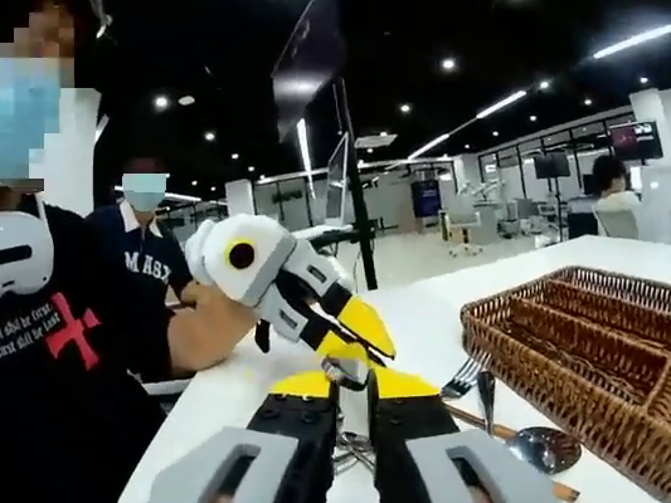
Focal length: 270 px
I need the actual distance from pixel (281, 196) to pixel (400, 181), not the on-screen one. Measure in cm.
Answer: Approximately 237.2 cm.
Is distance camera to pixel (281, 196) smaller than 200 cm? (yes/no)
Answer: No.
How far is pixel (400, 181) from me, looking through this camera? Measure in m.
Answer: Approximately 4.969 m.
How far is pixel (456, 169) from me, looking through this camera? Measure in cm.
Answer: Approximately 481.7 cm.
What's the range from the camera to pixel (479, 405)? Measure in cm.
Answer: Approximately 16.4 cm.
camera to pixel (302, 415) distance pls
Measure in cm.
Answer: Approximately 7.2 cm.
